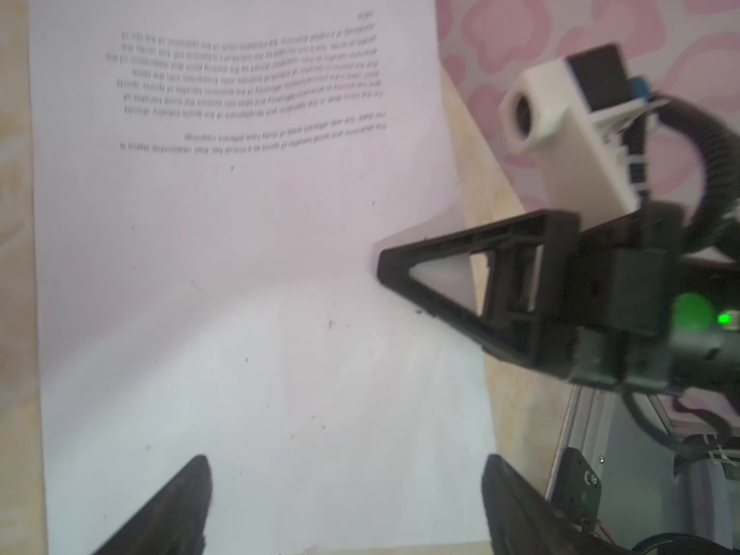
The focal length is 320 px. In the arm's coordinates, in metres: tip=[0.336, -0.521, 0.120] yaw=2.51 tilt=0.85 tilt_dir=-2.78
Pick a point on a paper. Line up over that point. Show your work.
Paper: pixel (245, 153)
Spot straight below the gripper: (244, 424)
Offset right in the picture: about -0.010 m
Offset up in the picture: about 0.148 m
Picture right, in the arm's axes = (cos(yaw), sin(yaw)) = (cos(2.51), sin(2.51)) = (-0.807, 0.590)
Picture up, in the arm's axes = (-sin(yaw), cos(yaw)) = (-0.590, -0.807)
Move = offset right * picture right + offset up * picture up = -0.010 * (-0.807, 0.590) + 0.148 * (-0.590, -0.807) = (-0.079, -0.125) m
New position = tip + move = (0.336, -0.521) + (-0.079, -0.125) = (0.257, -0.646) m
Length of the move = sqrt((-0.079)^2 + (-0.125)^2) = 0.148 m
Already lined up (within 0.02 m)? 0.148 >= 0.02, so no
